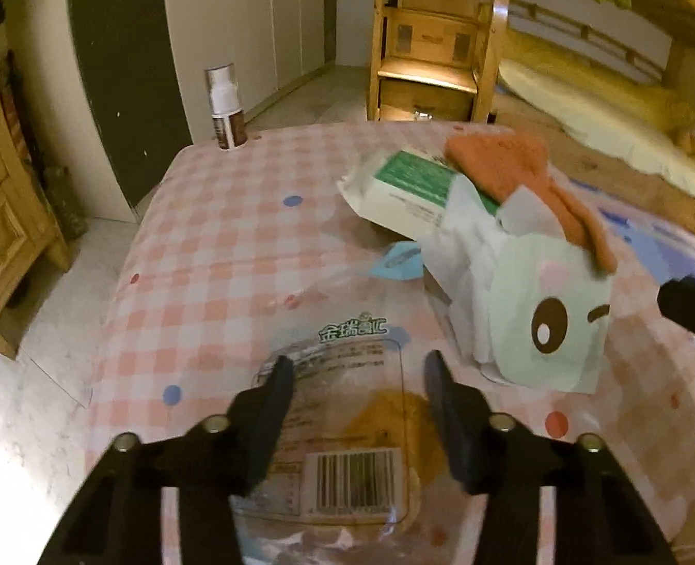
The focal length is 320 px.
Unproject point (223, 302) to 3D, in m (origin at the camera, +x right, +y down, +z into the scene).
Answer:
(-0.073, 0.012, 0.177)

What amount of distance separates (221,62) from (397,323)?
137.6 cm

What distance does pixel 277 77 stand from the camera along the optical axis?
4.856 ft

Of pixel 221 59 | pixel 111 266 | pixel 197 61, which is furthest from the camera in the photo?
pixel 221 59

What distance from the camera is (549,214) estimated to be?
142 millimetres

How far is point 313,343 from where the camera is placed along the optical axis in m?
0.160

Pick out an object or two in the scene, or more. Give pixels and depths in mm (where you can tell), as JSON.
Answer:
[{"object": "pink checked tablecloth", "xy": [214, 257], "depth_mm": 201}, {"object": "green-and-white box", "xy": [411, 186], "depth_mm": 163}, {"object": "pump bottle", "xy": [224, 108], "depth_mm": 269}, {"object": "cartoon eye", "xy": [545, 319], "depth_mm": 136}, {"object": "clear plastic food wrapper", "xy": [343, 433]}]

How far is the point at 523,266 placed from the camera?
13.8 centimetres

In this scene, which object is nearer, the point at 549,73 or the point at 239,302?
the point at 239,302

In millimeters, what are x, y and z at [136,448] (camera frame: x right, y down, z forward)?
(-57, 44, 63)

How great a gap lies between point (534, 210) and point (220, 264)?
0.191m

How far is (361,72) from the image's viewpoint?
2021mm

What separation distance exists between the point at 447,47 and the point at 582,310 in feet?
5.067

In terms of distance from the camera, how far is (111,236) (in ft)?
2.866

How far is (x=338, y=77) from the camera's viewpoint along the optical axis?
1.915 meters

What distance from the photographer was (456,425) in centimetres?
8.0

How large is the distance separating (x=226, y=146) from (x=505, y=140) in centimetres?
26.8

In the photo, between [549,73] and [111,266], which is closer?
[111,266]
